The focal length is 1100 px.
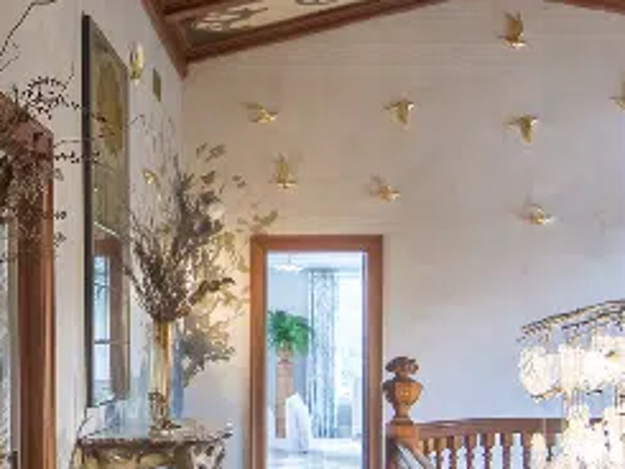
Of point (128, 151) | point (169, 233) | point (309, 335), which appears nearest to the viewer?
point (128, 151)

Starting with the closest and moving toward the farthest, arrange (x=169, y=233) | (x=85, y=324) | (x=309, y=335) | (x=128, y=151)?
(x=85, y=324), (x=128, y=151), (x=169, y=233), (x=309, y=335)

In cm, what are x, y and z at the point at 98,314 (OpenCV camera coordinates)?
(-118, 44, 597)

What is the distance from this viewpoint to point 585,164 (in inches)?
382

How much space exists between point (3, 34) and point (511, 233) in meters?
6.26

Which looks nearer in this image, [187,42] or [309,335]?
[187,42]

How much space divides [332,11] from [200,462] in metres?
5.44

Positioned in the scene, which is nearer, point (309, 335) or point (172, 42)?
point (172, 42)

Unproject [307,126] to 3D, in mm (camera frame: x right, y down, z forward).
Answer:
(-53, -948, 9765)

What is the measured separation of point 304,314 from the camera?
16.3m

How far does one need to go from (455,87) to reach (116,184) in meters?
4.13

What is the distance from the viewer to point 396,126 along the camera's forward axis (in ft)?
32.0

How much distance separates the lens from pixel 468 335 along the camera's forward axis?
959cm

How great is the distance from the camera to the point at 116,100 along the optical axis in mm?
6460

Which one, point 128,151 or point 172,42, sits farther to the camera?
point 172,42

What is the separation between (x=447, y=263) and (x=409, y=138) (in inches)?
45.2

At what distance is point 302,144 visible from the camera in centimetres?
975

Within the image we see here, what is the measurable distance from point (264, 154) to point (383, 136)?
1066 millimetres

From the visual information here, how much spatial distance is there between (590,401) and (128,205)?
448 cm

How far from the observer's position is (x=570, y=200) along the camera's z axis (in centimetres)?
969

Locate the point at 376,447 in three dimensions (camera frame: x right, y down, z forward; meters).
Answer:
(0.55, 1.87, 9.52)

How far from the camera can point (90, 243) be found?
574 centimetres

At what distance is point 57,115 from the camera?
17.1 ft
